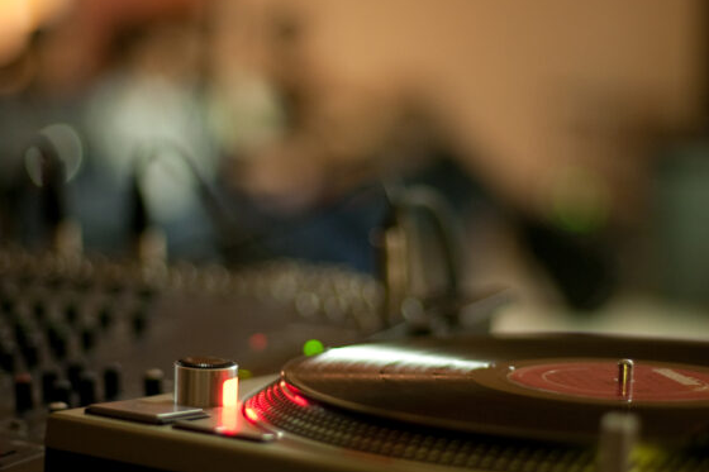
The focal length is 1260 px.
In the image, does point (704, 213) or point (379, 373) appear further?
point (704, 213)

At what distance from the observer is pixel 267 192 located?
19.4 ft

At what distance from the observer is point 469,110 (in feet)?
29.1

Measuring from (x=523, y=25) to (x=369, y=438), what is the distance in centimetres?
841

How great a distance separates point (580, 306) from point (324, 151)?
1.86 m

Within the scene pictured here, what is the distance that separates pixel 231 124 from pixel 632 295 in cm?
274

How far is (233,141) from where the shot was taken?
7.91m

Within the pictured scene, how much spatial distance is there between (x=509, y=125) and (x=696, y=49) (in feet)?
4.38

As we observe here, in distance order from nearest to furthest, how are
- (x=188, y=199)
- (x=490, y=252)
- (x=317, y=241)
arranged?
(x=317, y=241) → (x=188, y=199) → (x=490, y=252)

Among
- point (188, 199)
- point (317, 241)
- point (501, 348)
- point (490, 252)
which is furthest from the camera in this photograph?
point (490, 252)

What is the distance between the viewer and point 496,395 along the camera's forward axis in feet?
2.17

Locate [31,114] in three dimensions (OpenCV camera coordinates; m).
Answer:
(-1.53, -0.58, 5.95)

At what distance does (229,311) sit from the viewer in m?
1.17

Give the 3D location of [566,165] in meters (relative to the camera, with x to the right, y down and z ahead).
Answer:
(1.45, -0.48, 8.71)

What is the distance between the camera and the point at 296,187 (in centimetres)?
648

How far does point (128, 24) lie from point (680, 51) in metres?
3.83

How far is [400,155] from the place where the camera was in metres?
7.83

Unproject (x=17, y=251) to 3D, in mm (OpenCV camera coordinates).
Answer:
(-408, 18, 1513)

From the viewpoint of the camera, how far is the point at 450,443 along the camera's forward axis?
576 mm

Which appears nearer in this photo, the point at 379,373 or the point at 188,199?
the point at 379,373

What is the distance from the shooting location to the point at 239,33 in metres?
8.79

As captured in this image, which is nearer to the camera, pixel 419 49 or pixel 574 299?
pixel 574 299

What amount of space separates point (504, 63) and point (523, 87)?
0.22 m
